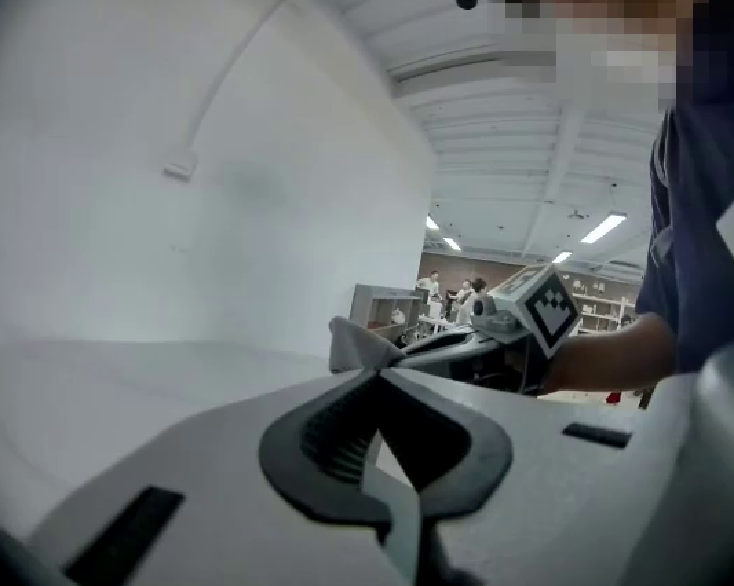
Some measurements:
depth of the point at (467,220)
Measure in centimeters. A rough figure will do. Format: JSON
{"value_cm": 354}

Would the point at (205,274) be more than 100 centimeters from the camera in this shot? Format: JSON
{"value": false}

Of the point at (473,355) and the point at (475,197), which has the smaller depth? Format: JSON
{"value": "point at (473,355)"}

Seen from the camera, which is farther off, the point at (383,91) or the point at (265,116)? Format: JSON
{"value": "point at (383,91)"}

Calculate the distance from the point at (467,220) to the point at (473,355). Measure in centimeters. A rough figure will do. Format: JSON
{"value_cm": 409}

